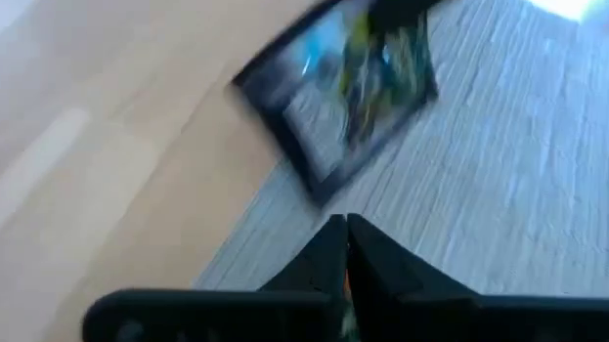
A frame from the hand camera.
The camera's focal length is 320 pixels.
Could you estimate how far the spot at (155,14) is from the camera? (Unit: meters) Around 0.162 meters.
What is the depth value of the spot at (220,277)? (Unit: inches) Around 4.1 inches.
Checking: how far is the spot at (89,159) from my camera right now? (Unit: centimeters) Around 12.1 centimeters.
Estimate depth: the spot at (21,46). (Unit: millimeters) Around 141 millimeters.
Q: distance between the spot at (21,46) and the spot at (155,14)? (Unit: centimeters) Around 5.9 centimeters.
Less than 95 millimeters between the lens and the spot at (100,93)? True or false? False.
